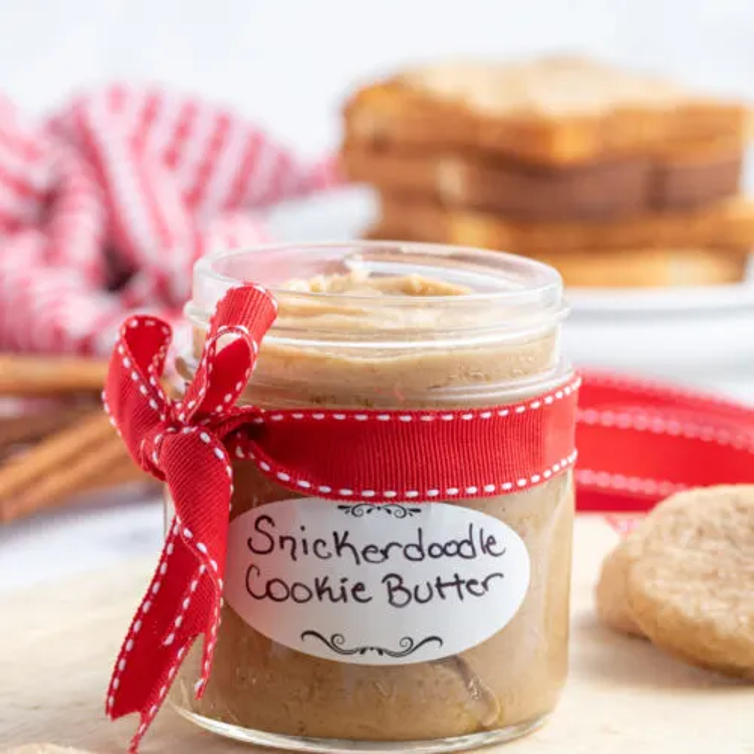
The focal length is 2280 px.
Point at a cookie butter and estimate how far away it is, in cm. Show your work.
Location: (400, 367)
Opposite edges: (377, 747), (422, 249)
Size in pixels = √((422 − 377)² + (747 − 249)²) = 500 px
Real size ≈ 9.0 cm
Depth = focal length × real size / size in pixels = 2280 × 9.0 / 500 = 41.0 cm
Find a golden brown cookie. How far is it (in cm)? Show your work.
Location: (616, 593)
Opposite edges: (613, 551), (620, 632)
Size in pixels = √((620 − 613)² + (632 − 551)²) = 81 px
Real size ≈ 1.7 cm
Depth = focal length × real size / size in pixels = 2280 × 1.7 / 81 = 47.9 cm
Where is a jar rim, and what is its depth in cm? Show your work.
Location: (460, 315)
Opposite edges: (195, 276), (563, 300)
Size in pixels = √((563 − 195)² + (300 − 276)²) = 369 px
Real size ≈ 7.1 cm
Depth = focal length × real size / size in pixels = 2280 × 7.1 / 369 = 43.9 cm
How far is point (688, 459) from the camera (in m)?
0.581
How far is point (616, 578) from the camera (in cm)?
48.0
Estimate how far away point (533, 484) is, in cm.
41.6
